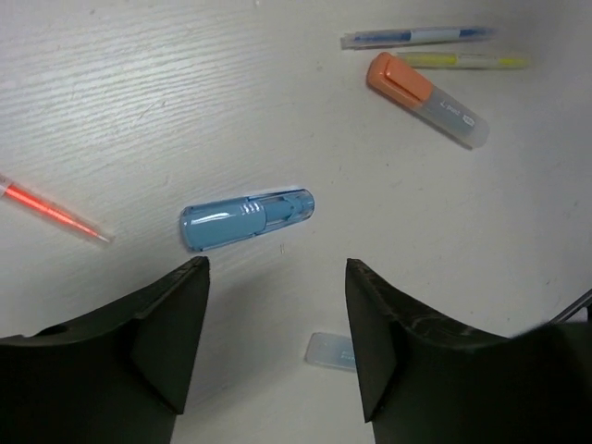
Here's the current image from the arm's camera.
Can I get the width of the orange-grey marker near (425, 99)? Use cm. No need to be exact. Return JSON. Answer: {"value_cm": 2}
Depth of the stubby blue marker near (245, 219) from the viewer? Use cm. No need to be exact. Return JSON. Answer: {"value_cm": 22}
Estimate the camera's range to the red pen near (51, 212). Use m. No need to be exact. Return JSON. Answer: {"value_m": 0.18}
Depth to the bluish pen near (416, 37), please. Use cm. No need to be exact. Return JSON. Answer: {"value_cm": 26}
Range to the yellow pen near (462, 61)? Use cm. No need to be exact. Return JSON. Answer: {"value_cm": 28}
